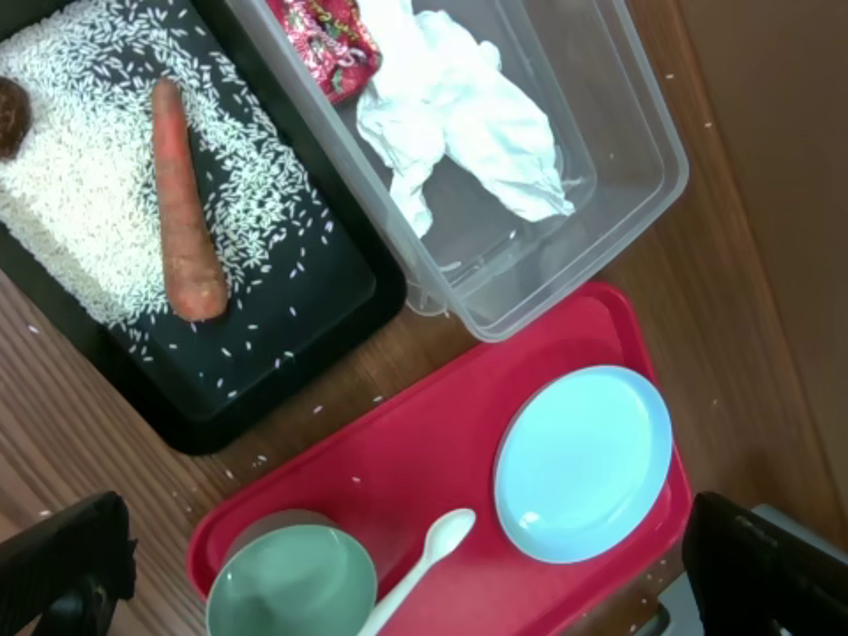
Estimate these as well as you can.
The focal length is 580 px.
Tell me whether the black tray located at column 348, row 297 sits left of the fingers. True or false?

true

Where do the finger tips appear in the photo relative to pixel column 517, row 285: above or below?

In the photo, the finger tips are below pixel column 517, row 285.

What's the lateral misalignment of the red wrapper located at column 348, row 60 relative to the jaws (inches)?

My estimate is 1.6 inches to the left.

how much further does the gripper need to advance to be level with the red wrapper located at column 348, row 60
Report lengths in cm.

I'd say 31.8 centimetres.

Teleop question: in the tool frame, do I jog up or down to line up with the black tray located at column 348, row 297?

Go down.

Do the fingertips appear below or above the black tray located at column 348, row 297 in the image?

The fingertips appear below the black tray located at column 348, row 297 in the image.

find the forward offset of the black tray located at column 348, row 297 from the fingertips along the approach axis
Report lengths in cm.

About 30.9 centimetres along the axis.

